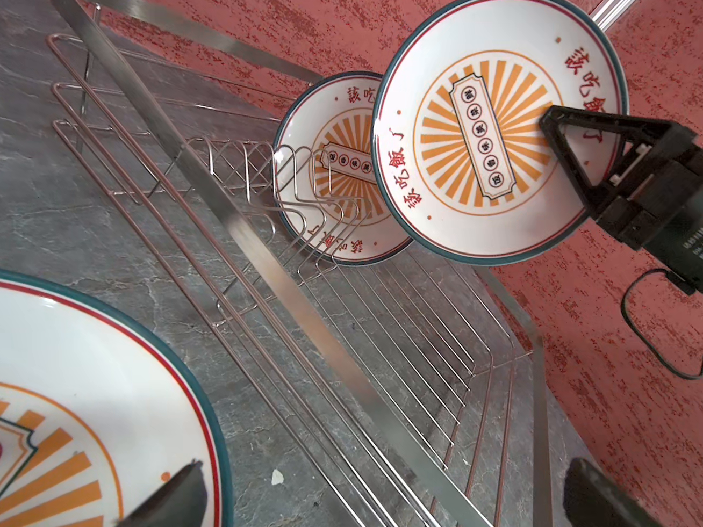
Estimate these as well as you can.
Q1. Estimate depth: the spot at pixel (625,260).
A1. 25.6 inches.

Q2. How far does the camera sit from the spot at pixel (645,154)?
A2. 8.0 inches.

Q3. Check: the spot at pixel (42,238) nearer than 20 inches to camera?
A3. Yes.

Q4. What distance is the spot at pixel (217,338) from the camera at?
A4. 10.4 inches.

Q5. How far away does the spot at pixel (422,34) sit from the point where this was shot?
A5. 10.5 inches.

